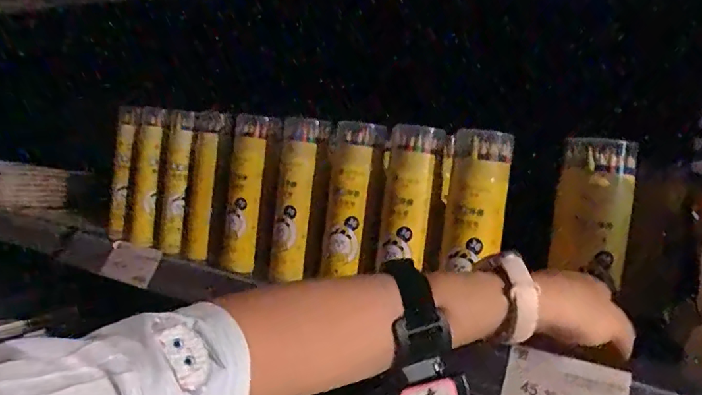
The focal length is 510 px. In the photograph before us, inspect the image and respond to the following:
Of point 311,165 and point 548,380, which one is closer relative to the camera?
point 548,380

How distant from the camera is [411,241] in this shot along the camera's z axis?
491 millimetres

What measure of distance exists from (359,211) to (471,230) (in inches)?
4.73

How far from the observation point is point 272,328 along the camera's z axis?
1.003ft

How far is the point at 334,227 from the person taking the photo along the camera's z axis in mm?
529

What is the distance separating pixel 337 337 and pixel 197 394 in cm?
8.9

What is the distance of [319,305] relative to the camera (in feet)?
1.012

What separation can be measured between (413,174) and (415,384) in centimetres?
21.1

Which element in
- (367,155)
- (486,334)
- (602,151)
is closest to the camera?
(486,334)

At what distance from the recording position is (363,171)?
1.714 feet

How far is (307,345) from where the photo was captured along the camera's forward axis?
30.6cm

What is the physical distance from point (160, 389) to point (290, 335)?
0.088 meters

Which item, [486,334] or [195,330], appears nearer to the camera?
[195,330]

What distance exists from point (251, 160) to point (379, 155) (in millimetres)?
176

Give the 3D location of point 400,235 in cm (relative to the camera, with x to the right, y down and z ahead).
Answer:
(4.7, 3.7, 49.3)

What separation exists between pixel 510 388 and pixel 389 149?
24.4 cm

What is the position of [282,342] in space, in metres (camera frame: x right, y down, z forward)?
(-0.041, 0.086, 0.305)

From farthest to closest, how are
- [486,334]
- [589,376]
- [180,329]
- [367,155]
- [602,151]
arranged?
1. [367,155]
2. [602,151]
3. [589,376]
4. [486,334]
5. [180,329]

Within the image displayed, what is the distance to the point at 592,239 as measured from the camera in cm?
44.9

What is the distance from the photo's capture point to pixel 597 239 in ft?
1.464

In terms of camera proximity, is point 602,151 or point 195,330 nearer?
point 195,330

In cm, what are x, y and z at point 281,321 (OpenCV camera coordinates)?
(-4.2, 7.4, 30.6)

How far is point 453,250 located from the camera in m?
0.472
